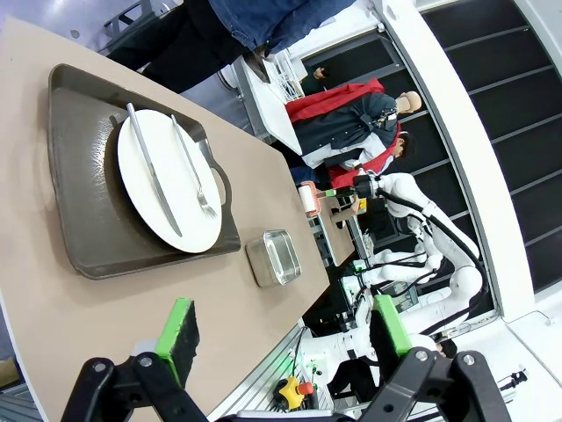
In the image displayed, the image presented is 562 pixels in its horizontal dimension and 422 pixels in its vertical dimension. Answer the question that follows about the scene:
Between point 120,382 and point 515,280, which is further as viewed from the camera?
point 515,280

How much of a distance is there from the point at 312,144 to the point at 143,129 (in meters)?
1.766

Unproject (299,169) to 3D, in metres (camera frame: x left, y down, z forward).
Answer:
(-0.138, -0.330, 2.242)

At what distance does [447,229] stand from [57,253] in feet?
3.525

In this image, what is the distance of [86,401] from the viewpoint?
8.0 centimetres

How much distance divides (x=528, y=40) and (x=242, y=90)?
525.1 centimetres

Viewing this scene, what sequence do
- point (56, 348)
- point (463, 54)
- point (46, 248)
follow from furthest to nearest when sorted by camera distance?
1. point (463, 54)
2. point (46, 248)
3. point (56, 348)

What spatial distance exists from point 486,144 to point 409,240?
188.4 cm

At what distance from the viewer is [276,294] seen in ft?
2.499

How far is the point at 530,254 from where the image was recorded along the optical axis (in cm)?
363.2

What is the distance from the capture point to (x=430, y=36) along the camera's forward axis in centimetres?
416.7

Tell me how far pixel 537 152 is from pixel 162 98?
508.1cm

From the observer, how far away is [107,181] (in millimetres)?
384

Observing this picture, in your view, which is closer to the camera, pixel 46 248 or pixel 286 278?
pixel 46 248

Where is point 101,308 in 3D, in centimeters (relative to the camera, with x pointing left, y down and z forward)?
(20.3, 10.4, 31.3)

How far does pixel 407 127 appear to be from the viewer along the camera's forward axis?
4.604 m

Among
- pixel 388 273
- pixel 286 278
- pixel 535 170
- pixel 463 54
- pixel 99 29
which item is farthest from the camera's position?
pixel 463 54

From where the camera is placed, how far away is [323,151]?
7.086ft

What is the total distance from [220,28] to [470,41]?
4844mm

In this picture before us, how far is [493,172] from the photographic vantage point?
3.862 m

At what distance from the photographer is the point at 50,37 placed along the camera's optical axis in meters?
0.331

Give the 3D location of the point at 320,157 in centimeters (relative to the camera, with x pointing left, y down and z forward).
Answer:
(-27.7, -40.6, 219.6)

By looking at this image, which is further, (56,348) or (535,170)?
(535,170)
